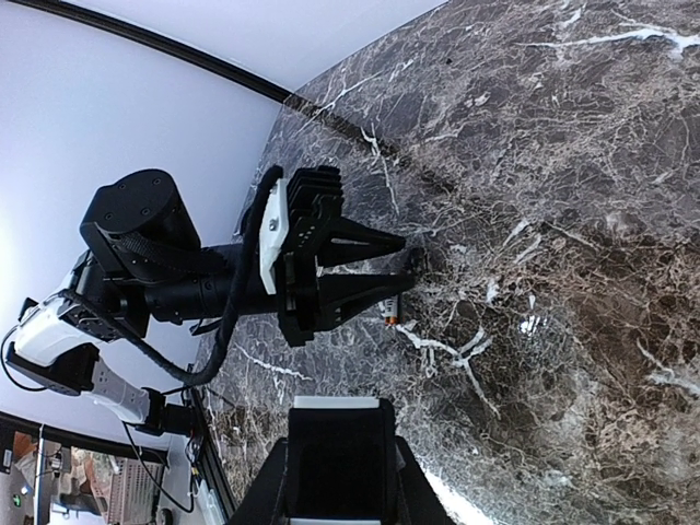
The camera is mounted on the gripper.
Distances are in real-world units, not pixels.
How far from pixel (198,426) is pixel (605,407)? Tell me briefly.
=> 0.695 metres or so.
I'd like the distance from the camera to pixel (514,384). Tell me briefly.
=> I'd say 0.191 metres.
Pixel (198,426) or pixel (182,395), which one's closer? Tell me briefly.
=> Pixel (198,426) is in front.
Could you work out the distance between pixel (260,362) and pixel (459,276)? Tell me briefly.
=> ~0.336 metres
Which of pixel (260,362) and pixel (61,401) is at the greater distance from the camera? Tell me briefly.
=> Pixel (61,401), it's more distant.
